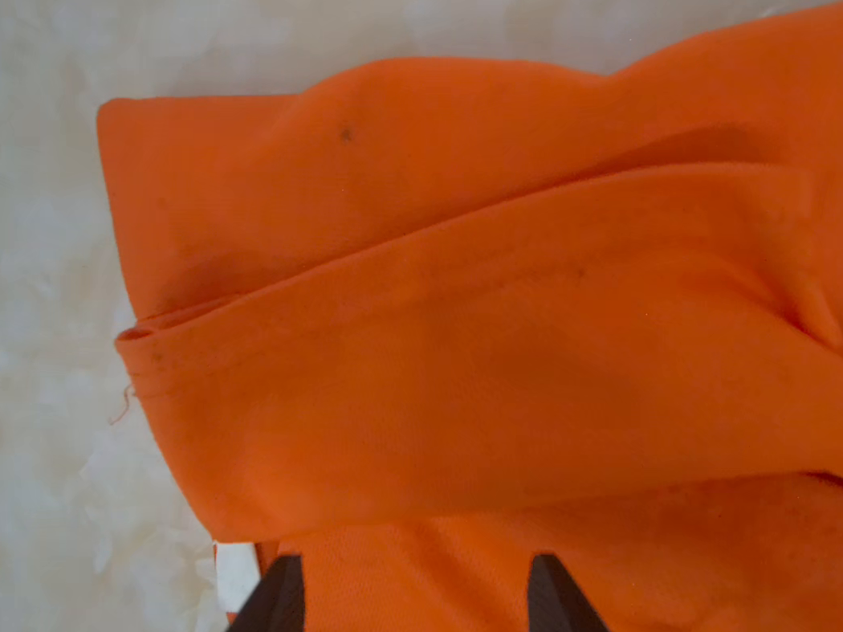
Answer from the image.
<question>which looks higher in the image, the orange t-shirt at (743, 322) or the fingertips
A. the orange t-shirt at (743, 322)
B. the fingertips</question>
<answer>A</answer>
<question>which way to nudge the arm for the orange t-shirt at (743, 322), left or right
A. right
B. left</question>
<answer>A</answer>
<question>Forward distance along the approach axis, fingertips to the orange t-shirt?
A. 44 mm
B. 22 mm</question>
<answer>B</answer>
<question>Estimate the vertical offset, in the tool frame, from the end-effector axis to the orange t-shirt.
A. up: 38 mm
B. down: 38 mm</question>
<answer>A</answer>
